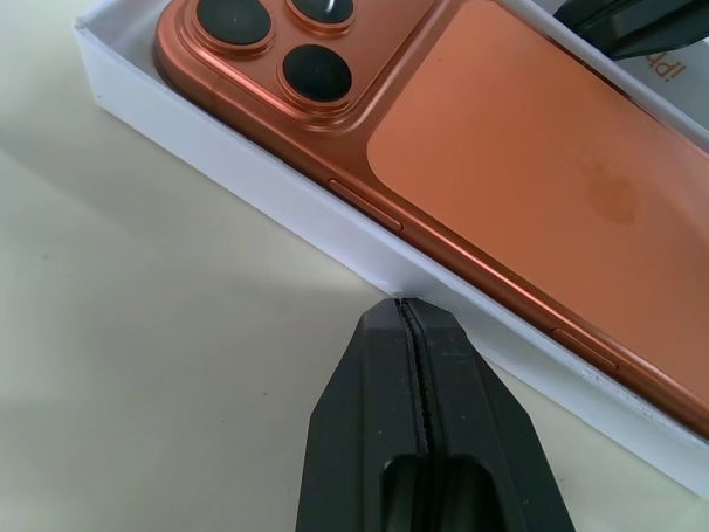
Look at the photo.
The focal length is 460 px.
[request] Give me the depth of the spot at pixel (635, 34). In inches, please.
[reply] Roughly 5 inches.
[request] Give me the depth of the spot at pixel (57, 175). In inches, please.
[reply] Roughly 4 inches.
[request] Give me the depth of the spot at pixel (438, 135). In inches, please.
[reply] Roughly 4 inches.
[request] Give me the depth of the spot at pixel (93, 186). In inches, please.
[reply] Roughly 4 inches.
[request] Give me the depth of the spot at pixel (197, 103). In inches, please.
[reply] Roughly 3 inches.
